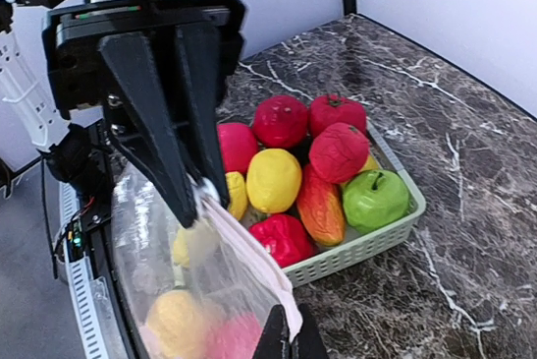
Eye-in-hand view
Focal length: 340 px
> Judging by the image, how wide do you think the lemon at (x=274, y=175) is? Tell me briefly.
Probably around 0.060 metres.
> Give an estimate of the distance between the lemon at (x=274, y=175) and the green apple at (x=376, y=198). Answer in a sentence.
It's about 0.114 metres.
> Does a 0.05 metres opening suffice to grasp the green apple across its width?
No
